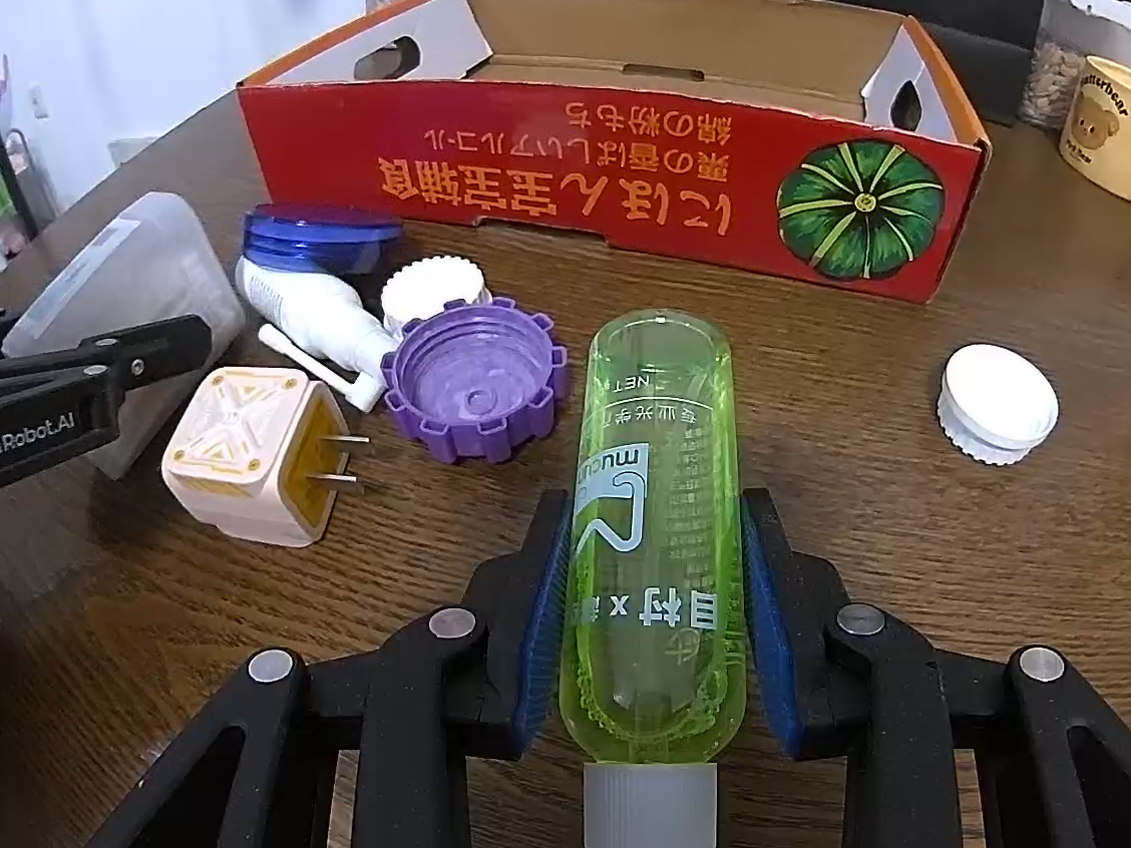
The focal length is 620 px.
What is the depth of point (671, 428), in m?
0.109
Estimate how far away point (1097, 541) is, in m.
0.146
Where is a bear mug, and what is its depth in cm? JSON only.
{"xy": [1127, 135], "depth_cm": 29.5}
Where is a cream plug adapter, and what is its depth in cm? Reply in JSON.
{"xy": [250, 456], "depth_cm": 12.6}
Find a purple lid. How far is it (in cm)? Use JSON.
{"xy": [475, 391], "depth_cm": 16.3}
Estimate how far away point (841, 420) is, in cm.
18.2
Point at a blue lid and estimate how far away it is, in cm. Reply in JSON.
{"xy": [320, 254], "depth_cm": 19.4}
